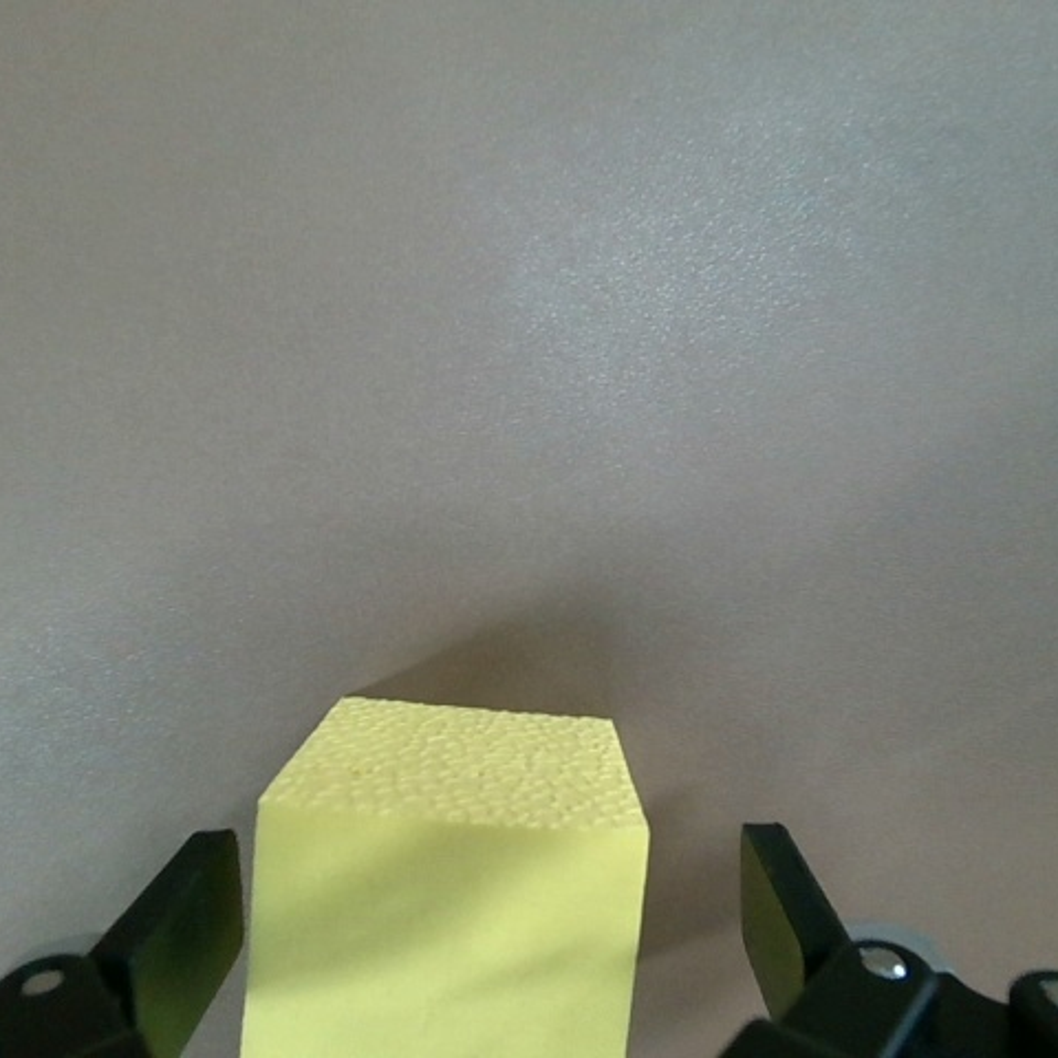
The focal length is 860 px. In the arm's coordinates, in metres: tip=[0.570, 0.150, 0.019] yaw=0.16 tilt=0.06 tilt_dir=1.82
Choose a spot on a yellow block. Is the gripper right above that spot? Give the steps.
Yellow block: pixel (450, 854)
Where the gripper would land: (491, 842)
Offset right in the image ≈ -0.004 m
Offset up in the image ≈ 0.015 m
Image right, in the arm's axes = (cos(yaw), sin(yaw)) = (cos(0.16), sin(0.16)) = (0.987, 0.159)
Image up, in the arm's axes = (-sin(yaw), cos(yaw)) = (-0.159, 0.987)
Move = offset right × image right + offset up × image up = -0.004 × (0.987, 0.159) + 0.015 × (-0.159, 0.987) = (-0.006, 0.014) m
Goal = tip + move = (0.570, 0.150) + (-0.006, 0.014) = (0.564, 0.164) m
Distance to move = √((-0.006)² + 0.014²) = 0.015 m
Lined up (within 0.02 m)? 0.015 < 0.02, so yes
